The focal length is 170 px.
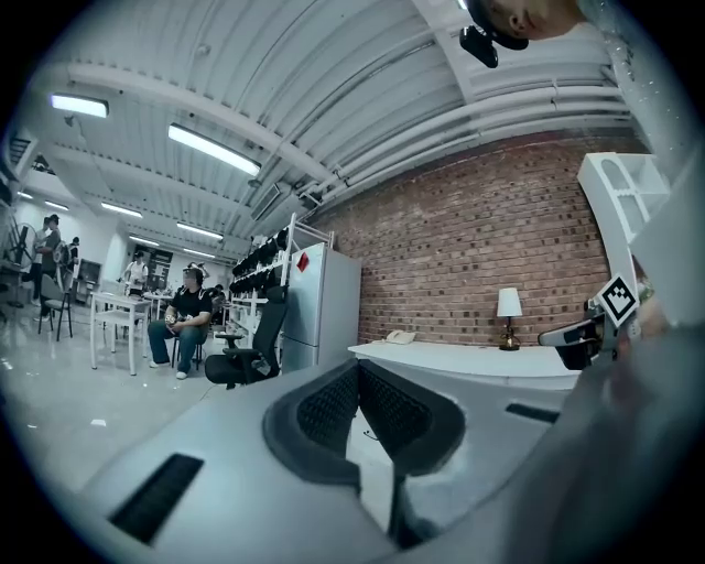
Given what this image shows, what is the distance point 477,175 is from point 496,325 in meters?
1.263

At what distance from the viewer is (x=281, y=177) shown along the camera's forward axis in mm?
2194

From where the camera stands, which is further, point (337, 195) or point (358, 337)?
point (337, 195)

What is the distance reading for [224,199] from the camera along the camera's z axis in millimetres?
2492

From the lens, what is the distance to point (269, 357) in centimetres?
111.1

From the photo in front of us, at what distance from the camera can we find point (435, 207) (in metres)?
1.364

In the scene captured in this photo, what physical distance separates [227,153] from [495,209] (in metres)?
2.600

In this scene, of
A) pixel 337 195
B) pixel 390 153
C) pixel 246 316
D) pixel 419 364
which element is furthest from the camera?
pixel 246 316

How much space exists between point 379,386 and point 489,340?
51.51 inches

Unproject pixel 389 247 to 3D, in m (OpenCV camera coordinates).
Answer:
(0.352, -0.326, 1.627)

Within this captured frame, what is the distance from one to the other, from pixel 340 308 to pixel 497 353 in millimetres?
1192

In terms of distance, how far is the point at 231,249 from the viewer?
4.301 m

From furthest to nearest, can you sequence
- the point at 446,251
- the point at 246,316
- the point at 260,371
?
the point at 246,316 > the point at 446,251 > the point at 260,371

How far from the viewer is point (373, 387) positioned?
0.087 meters

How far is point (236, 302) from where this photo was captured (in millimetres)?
2940

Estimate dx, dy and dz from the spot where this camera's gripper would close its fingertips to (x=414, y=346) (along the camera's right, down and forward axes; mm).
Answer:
(420, 420, 981)

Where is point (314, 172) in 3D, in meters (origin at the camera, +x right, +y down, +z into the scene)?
(-0.515, -1.395, 1.907)

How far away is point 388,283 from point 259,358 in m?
1.285

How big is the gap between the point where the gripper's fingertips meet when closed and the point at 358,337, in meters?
1.646

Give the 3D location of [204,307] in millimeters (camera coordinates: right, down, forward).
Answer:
(-1825, 344, 1607)

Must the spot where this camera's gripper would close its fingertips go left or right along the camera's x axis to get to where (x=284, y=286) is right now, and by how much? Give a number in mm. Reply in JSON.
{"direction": "left", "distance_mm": 600}

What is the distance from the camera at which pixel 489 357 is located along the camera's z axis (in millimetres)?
700

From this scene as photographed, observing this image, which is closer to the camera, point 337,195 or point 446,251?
point 446,251

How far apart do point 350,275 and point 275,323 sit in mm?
790

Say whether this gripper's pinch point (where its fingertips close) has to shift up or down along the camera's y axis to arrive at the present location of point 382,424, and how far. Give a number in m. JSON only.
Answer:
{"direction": "down", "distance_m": 0.028}

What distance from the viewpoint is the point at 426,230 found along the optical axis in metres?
1.391

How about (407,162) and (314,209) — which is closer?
(407,162)
